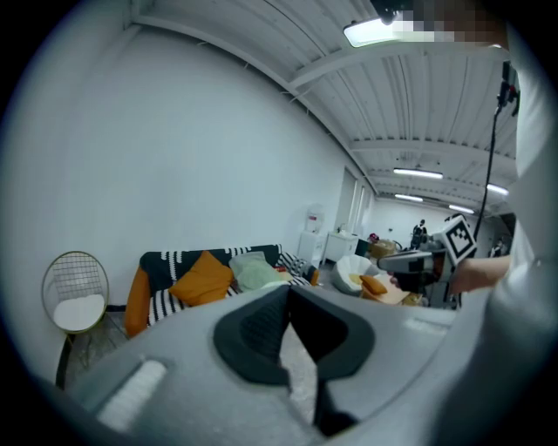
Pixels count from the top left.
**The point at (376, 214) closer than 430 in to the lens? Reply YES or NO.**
YES

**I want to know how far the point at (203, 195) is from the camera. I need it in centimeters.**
I'd estimate 116 cm.

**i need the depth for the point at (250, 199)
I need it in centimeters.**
Maybe 151 cm.

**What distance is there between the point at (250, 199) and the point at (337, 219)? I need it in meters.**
Best guess: 2.68 m.

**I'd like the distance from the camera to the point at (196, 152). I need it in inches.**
About 40 in from the camera.

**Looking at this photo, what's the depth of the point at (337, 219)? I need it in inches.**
Somewhere near 134 in.

